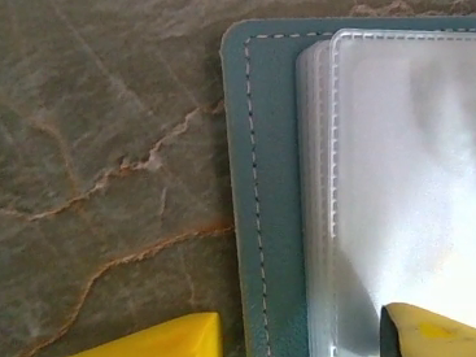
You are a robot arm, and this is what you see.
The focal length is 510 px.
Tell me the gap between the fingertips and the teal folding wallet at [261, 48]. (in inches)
2.0

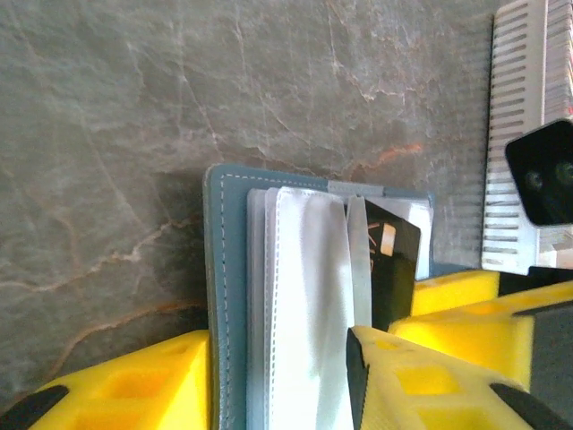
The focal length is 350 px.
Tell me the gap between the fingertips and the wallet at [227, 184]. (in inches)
1.8

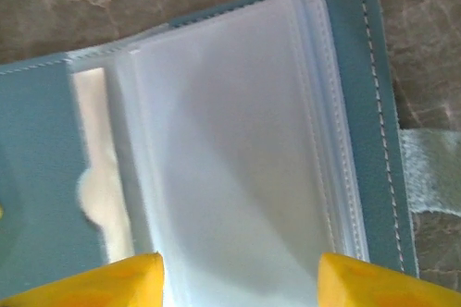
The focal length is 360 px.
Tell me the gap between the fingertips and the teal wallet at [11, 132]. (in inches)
4.0

